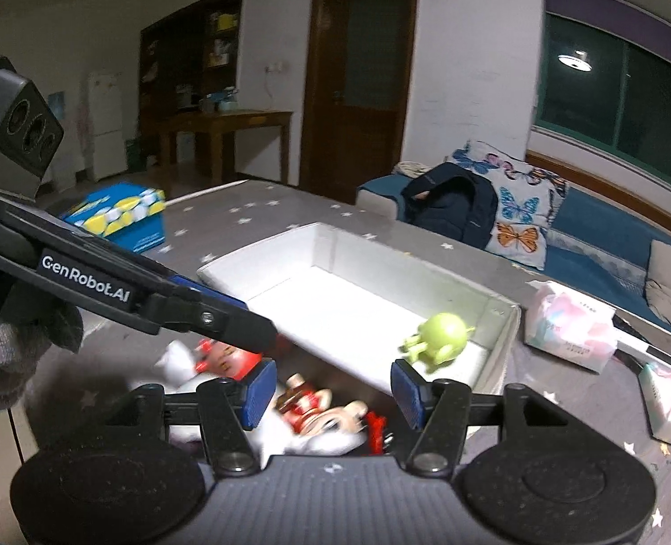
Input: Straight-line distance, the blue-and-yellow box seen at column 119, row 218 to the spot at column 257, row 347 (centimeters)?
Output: About 40.3 centimeters
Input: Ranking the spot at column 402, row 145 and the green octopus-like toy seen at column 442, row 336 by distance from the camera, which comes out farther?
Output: The spot at column 402, row 145
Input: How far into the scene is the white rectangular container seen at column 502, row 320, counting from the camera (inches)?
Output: About 12.8 inches
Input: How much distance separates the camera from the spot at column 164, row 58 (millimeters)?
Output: About 3228 millimeters
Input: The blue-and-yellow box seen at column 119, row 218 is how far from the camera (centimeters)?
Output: About 41.7 centimeters
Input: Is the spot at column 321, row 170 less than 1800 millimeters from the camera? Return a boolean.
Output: False
